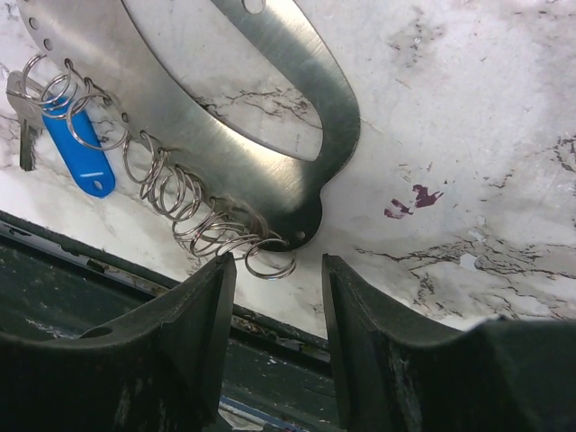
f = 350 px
How far from the camera would you say the spot at pixel (449, 288) is? I need it in centimetres.
=> Somewhere near 14.8 cm.
Would you say the spot at pixel (549, 89) lies more than 26 cm from where the camera is?
=> No
Report the depth value at the spot at pixel (193, 214). I need it in centimetres.
=> About 16.5 cm.
Measure the spot at pixel (275, 184) to the spot at pixel (144, 129), straight line. I need it in centimetres.
=> That's roughly 6.2 cm.
Range to the spot at pixel (275, 184)? I need it in centimetres.
=> It's 14.7 cm away.
Could you estimate how far the spot at pixel (144, 129) is from the camera? I need it in centimetres.
=> 15.1 cm, roughly.
